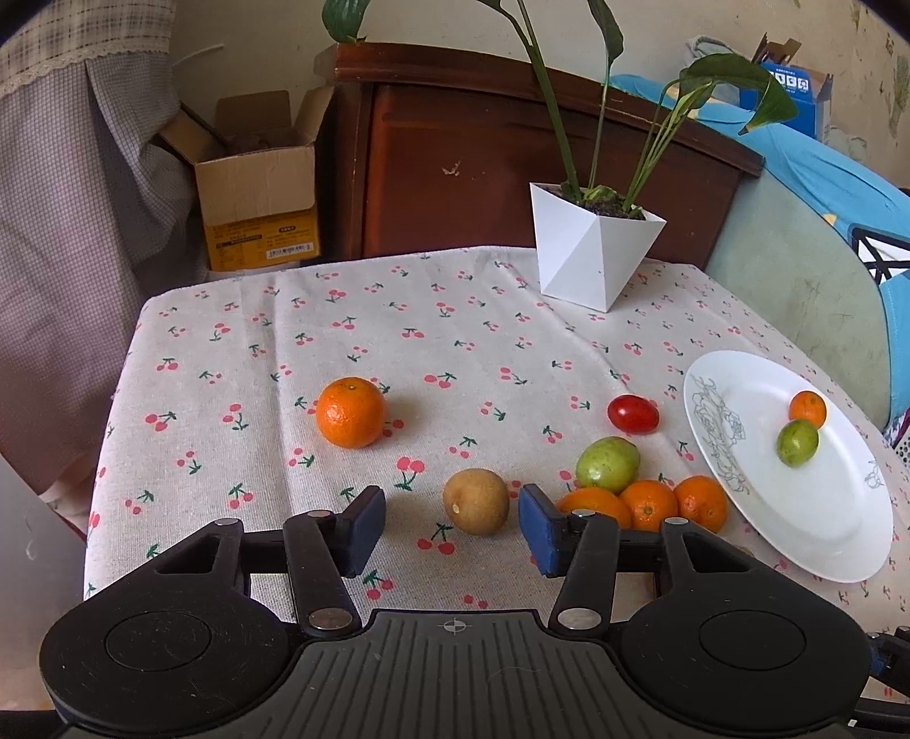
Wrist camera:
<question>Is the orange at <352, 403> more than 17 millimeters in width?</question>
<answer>yes</answer>
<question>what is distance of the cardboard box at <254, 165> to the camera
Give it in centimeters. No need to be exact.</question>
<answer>34 centimeters</answer>
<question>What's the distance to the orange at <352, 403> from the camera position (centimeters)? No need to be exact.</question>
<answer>18 centimeters</answer>
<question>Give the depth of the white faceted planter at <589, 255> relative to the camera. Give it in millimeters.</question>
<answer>291 millimeters</answer>
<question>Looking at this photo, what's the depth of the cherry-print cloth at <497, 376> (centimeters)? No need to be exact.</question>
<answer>24 centimeters</answer>
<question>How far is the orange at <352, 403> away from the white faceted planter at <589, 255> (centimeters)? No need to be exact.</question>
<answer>21 centimeters</answer>
